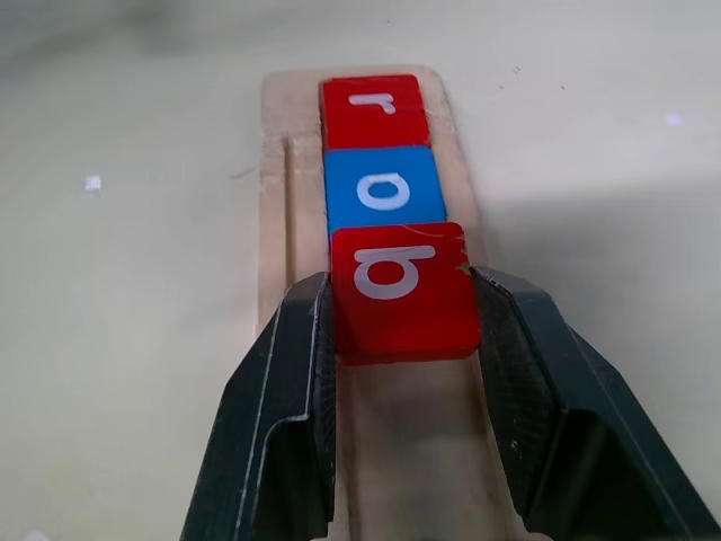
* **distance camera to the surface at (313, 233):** 13 centimetres
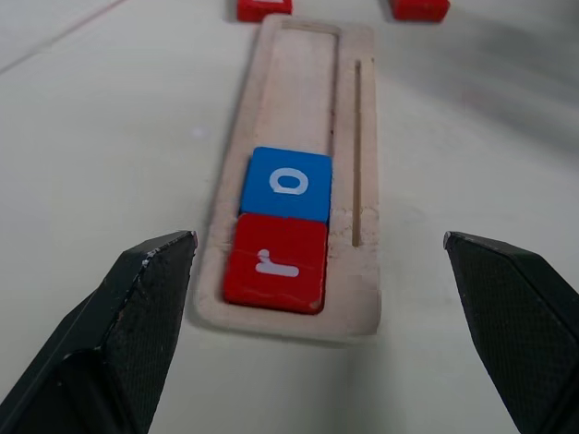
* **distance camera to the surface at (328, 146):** 15 centimetres
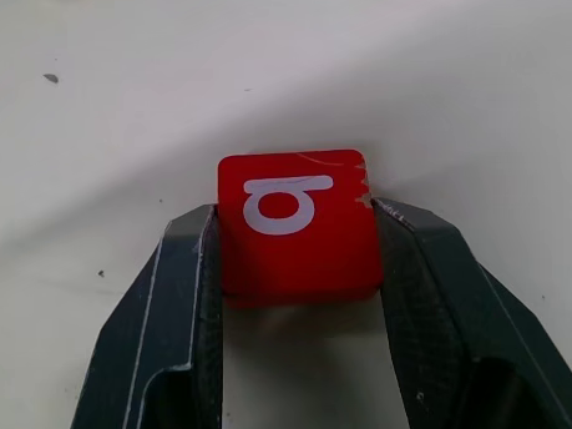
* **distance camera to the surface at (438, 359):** 7 centimetres
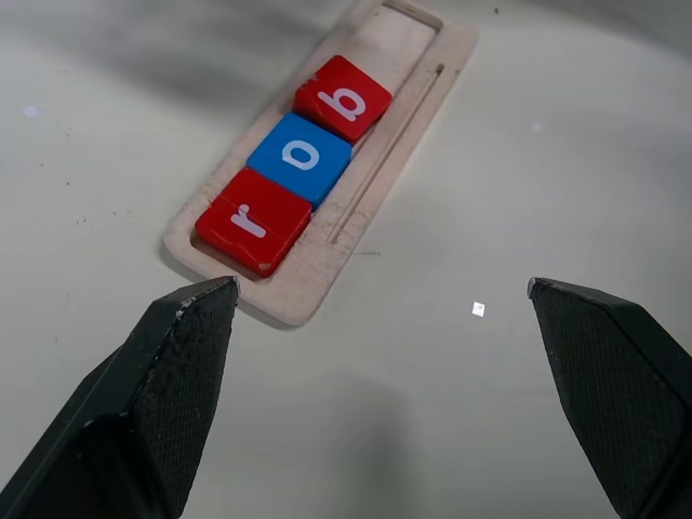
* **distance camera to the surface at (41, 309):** 13 centimetres
